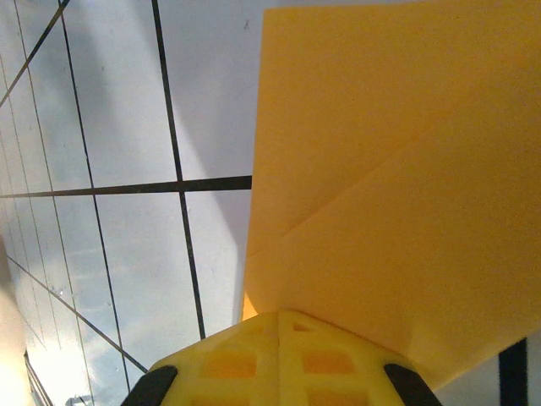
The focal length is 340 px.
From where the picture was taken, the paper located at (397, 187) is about 2.4 inches away.
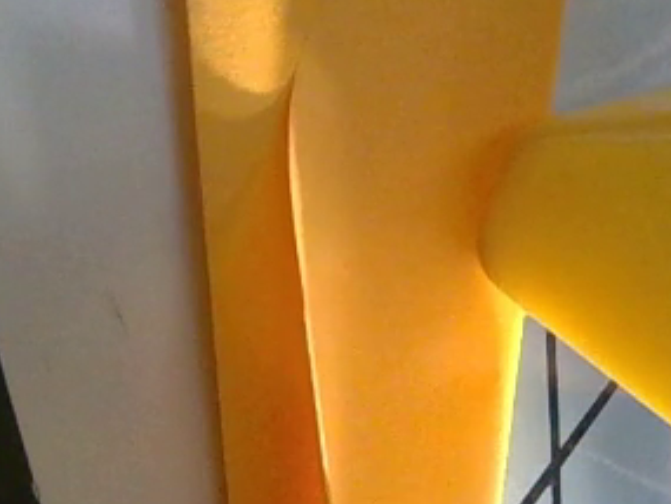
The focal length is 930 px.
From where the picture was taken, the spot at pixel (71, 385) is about 2.9 inches away.
